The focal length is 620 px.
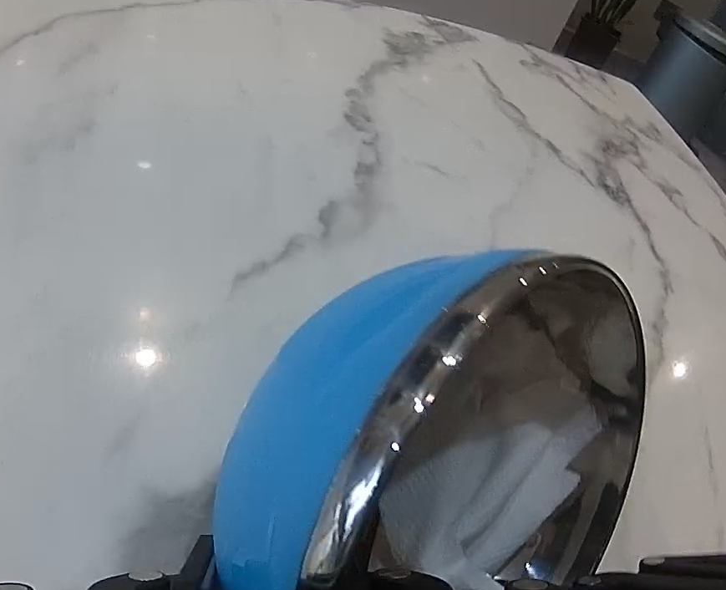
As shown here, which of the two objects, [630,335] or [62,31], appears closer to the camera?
[630,335]

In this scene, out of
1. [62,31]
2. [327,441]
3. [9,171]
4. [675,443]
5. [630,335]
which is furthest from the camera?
[62,31]

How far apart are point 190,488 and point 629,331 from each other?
141 mm

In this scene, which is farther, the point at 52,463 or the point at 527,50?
the point at 527,50

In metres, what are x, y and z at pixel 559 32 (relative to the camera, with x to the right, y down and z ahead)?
(0.564, -0.750, 1.593)

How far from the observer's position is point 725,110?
5.879 feet

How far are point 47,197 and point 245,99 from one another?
14.0 centimetres

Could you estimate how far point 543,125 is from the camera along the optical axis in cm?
46.4

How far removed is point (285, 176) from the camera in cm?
30.8

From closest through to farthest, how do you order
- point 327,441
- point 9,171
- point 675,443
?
point 327,441 → point 9,171 → point 675,443

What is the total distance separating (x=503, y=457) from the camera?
0.545ft

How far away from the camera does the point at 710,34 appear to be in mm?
1483

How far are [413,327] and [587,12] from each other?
6.396ft

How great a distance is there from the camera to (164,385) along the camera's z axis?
0.208 m

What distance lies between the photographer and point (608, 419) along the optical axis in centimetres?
17.5

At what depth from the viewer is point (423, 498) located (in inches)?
6.16

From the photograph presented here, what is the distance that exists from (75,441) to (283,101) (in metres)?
0.244

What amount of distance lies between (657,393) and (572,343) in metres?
0.171

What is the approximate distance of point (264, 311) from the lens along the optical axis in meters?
0.246

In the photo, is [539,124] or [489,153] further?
[539,124]

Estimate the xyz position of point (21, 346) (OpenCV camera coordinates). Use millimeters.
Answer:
(-121, 15, 199)

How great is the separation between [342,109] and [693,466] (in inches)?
11.03

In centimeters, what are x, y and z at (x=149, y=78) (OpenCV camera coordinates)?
(-11.9, -13.1, 33.6)
